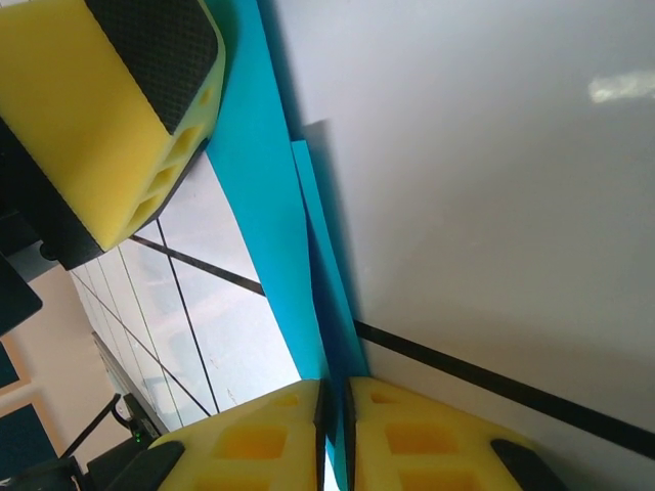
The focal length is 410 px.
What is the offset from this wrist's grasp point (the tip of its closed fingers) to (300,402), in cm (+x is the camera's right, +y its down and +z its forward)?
(-0.7, -0.5, -1.7)

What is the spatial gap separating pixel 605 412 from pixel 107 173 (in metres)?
0.10

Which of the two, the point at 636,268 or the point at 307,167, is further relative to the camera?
the point at 307,167

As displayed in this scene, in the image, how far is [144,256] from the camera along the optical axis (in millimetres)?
210

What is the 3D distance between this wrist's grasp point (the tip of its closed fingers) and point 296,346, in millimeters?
17

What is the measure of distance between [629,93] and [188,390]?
25.2 cm

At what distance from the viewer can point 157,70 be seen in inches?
3.07

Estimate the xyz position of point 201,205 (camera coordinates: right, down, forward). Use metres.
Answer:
(-0.041, -0.015, 0.131)

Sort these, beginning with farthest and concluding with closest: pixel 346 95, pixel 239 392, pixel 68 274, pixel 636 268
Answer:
pixel 68 274, pixel 239 392, pixel 346 95, pixel 636 268

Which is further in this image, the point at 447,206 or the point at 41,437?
the point at 41,437

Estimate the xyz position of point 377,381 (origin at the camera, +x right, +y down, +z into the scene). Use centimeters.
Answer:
(1.0, 2.7, 8.5)

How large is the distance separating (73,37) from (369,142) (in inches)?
2.44

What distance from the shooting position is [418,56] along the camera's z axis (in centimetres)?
5.6

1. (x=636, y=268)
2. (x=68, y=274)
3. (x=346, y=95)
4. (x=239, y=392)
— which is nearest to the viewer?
(x=636, y=268)

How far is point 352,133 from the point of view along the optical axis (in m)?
0.07

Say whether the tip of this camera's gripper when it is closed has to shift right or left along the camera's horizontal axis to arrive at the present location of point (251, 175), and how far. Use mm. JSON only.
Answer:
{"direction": "left", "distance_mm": 20}

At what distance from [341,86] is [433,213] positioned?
0.087ft

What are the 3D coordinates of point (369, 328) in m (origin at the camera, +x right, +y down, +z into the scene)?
(0.009, 0.017, 0.085)

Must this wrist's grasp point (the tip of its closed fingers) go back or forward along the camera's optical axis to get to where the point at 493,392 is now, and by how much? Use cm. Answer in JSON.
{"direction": "back", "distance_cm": 2.7}

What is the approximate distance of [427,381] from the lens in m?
0.08

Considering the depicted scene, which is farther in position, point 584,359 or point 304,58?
point 304,58

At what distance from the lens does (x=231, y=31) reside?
7.9cm

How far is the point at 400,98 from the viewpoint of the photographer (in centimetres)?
6.0

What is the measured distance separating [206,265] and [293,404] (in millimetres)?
83

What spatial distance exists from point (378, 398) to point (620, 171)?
0.06 meters

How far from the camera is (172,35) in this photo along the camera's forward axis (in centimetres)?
7.5

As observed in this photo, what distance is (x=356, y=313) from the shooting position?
87 mm
